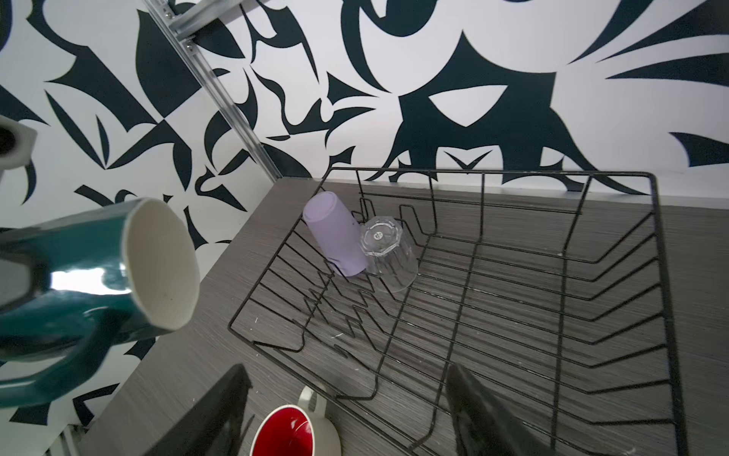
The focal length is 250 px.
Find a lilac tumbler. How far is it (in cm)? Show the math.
Pixel: (335, 228)
Edges: (316, 195), (360, 272)
Span in the image = sqrt((360 - 316)^2 + (272 - 195)^2) = 89 px
Real span ≈ 14.4 cm
Distance = focal length * real span / span in the image = 250 * 14.4 / 89 = 40.4 cm
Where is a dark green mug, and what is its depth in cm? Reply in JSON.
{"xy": [117, 274], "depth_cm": 13.1}
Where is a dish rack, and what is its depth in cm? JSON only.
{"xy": [535, 300], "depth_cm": 34.6}
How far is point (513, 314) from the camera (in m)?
0.34
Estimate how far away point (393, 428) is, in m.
0.32
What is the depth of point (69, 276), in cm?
12.6
